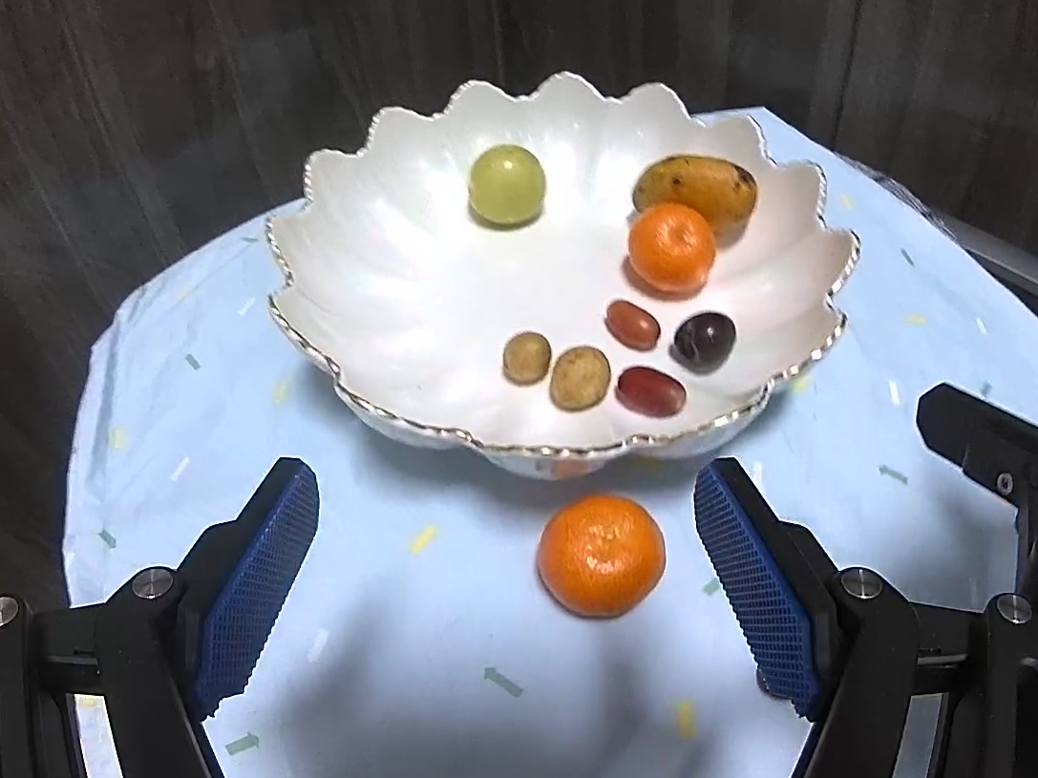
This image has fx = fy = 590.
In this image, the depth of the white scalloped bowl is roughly 312 mm.
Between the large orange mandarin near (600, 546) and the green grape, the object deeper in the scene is the green grape.
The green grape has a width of 44 mm.
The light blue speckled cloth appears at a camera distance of 162 mm.
